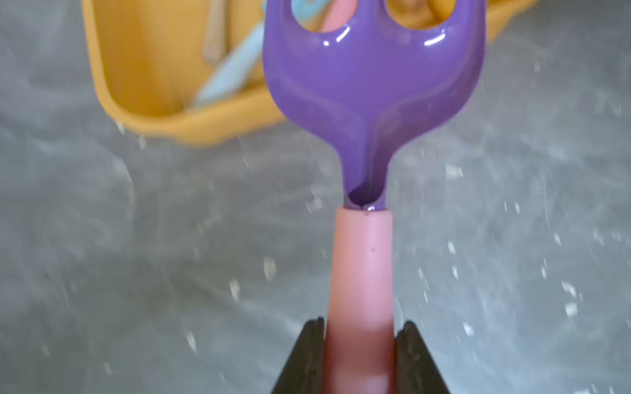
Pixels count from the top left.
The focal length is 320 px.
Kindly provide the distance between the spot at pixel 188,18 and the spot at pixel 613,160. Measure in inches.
16.2 in
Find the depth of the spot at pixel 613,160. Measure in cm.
24.2 cm
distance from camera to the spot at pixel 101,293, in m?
0.270 m
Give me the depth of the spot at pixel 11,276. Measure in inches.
11.1 in
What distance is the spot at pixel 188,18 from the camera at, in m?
0.310 m
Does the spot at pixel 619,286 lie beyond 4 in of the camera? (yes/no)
Yes
